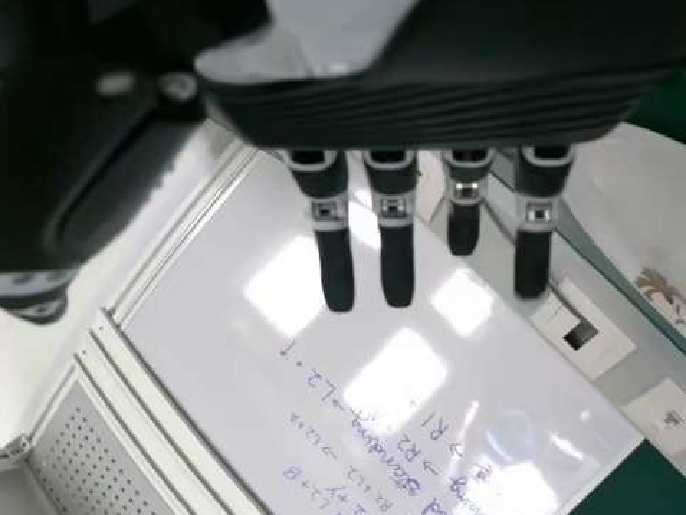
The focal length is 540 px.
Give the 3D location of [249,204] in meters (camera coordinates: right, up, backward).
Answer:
(-0.134, 0.075, -0.772)

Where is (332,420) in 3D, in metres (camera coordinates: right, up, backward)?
(-0.017, -0.216, -0.701)

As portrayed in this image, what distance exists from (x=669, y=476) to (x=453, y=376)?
30.4 centimetres

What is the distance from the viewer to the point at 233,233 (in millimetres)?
776

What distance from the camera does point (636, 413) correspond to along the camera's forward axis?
0.566 meters

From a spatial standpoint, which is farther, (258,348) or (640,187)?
(258,348)

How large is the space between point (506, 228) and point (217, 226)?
41.2cm

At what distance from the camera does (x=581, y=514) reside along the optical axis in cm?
58.3

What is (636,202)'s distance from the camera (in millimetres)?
255

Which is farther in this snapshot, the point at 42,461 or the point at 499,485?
the point at 42,461

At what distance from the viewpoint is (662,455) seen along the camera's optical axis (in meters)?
0.558

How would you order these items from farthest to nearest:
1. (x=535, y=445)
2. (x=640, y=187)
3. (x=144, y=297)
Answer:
(x=144, y=297) > (x=535, y=445) > (x=640, y=187)

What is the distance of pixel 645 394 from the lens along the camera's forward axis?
1.785ft

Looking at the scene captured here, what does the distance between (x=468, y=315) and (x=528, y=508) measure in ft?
0.856

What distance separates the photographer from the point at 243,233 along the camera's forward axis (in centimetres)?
77.1

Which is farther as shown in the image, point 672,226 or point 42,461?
point 42,461

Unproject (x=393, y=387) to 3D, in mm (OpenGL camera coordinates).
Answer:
(63, -167, -680)

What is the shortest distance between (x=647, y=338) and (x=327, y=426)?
42.0 cm

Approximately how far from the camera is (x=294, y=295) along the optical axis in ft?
2.413

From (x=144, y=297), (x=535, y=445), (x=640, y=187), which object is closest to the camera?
(x=640, y=187)

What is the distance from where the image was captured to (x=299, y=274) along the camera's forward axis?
2.415 ft

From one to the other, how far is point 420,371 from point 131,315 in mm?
458

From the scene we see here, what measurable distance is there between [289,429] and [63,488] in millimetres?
461
